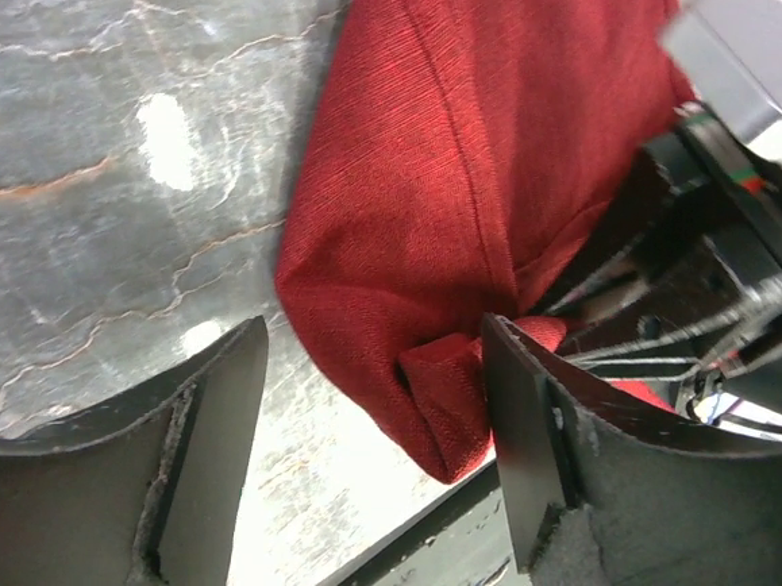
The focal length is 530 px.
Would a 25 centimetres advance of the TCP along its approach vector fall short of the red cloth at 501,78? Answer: no
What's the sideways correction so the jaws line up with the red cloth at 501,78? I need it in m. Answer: 0.05 metres to the right or so.
